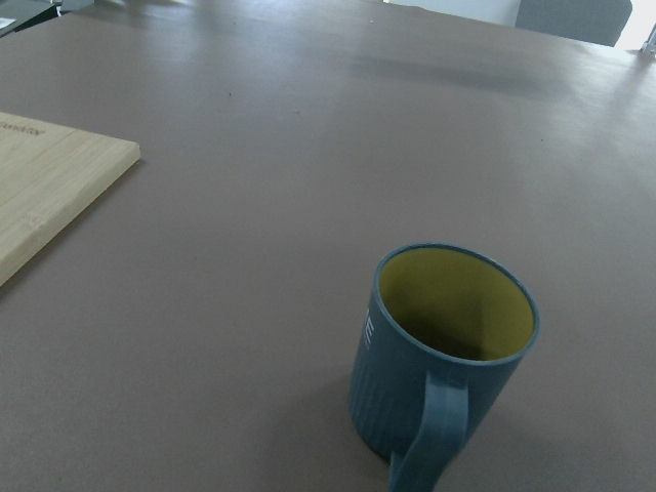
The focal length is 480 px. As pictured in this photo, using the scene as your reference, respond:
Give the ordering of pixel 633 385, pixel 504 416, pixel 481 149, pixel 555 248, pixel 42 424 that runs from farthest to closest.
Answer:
1. pixel 481 149
2. pixel 555 248
3. pixel 633 385
4. pixel 504 416
5. pixel 42 424

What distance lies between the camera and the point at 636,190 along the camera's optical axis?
57.7 centimetres

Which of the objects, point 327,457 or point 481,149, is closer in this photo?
point 327,457

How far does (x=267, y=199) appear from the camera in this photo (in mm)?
446

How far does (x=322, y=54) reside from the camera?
0.82m

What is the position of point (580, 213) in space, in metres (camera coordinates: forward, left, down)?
(0.511, -0.270, -0.038)

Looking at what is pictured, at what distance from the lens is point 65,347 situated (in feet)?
0.94

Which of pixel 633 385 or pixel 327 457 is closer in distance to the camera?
pixel 327 457

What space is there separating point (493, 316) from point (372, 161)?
31.0cm

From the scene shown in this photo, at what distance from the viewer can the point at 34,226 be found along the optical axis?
34.5cm

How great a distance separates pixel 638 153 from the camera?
0.67 m

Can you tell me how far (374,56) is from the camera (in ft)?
2.80

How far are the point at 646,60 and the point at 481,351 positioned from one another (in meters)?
1.23

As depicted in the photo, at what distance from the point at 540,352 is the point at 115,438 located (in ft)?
0.92

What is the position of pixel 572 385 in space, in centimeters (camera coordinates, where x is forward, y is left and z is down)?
(32.1, -16.4, 9.2)

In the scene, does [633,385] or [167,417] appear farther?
[633,385]

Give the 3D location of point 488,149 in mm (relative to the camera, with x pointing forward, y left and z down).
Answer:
(606, -203, -127)

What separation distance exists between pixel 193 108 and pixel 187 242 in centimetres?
26.3

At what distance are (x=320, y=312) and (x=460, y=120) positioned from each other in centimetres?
44.4

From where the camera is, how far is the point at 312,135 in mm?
566

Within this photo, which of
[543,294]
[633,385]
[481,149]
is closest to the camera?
[633,385]

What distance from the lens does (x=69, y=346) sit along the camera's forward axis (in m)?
0.29

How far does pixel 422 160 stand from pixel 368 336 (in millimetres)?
363
